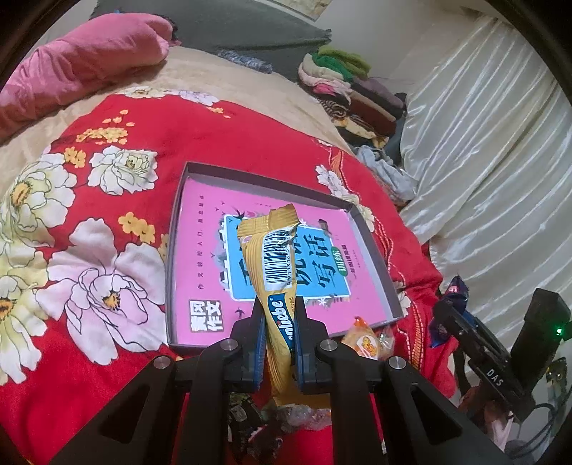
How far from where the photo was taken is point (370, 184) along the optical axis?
59.1cm

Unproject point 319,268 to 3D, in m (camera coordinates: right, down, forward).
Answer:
(0.051, 0.031, 0.294)

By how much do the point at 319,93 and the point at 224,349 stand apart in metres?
1.726

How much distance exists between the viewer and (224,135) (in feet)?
1.275

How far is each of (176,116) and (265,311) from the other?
16.85 inches

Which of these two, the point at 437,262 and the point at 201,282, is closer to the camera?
the point at 201,282

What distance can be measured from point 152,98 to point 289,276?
51.3 cm

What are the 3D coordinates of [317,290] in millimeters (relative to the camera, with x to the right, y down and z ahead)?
(44, 57, 269)

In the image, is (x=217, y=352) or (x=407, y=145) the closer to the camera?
(x=217, y=352)

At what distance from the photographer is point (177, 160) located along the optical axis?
28.8cm

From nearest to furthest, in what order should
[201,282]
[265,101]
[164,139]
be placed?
[201,282] < [164,139] < [265,101]

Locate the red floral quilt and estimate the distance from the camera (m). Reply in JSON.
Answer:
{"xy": [215, 136], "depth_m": 0.370}

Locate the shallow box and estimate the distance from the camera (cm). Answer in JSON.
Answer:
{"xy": [286, 186], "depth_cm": 33.4}

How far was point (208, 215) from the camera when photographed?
258 mm

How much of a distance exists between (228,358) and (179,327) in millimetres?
128

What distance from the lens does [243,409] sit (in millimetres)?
137

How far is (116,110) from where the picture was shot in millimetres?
277

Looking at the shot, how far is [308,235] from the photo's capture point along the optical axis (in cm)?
32.2

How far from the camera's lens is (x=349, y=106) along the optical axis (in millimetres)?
1415

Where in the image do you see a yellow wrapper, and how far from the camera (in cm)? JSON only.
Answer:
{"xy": [275, 286], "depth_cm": 10.0}
